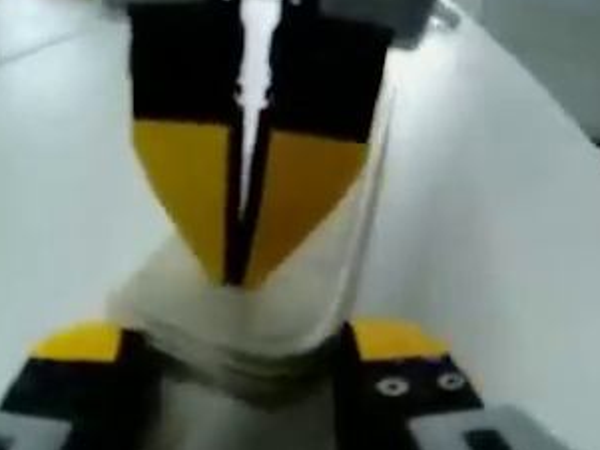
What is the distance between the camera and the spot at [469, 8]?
~183.3 cm
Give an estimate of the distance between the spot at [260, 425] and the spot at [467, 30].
~79.0 cm
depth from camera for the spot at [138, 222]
~16.8 cm
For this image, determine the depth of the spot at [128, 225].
~16.5 cm
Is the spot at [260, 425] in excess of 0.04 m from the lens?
yes
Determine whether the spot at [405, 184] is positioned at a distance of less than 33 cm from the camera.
yes
